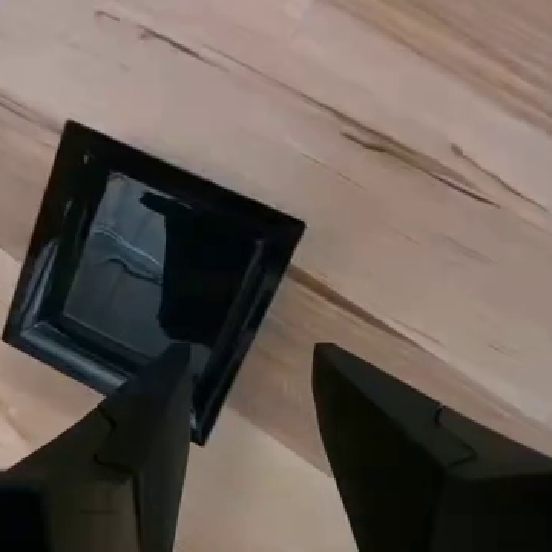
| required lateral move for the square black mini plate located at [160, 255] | left |
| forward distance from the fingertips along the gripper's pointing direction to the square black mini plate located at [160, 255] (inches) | 1.2 |
